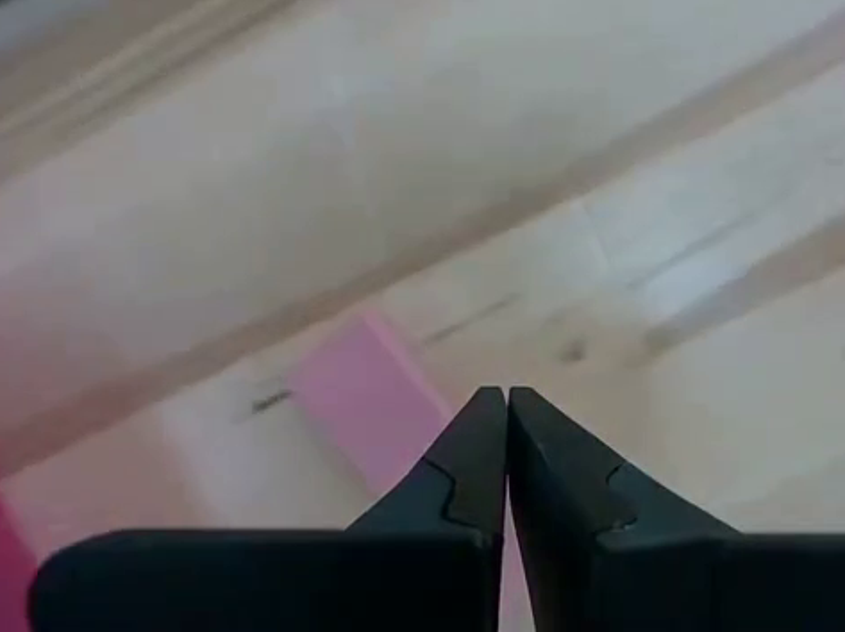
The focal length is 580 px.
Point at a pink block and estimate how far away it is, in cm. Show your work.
Pixel: (367, 399)
Edges: (332, 436), (413, 364)
Size in pixels = √((413 - 332)² + (436 - 364)²) = 108 px
Physical size ≈ 2.6 cm
Distance = focal length · physical size / size in pixels = 580 · 2.6 / 108 = 14.0 cm
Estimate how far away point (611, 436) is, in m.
0.14
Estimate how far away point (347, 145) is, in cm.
13.2
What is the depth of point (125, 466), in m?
0.14
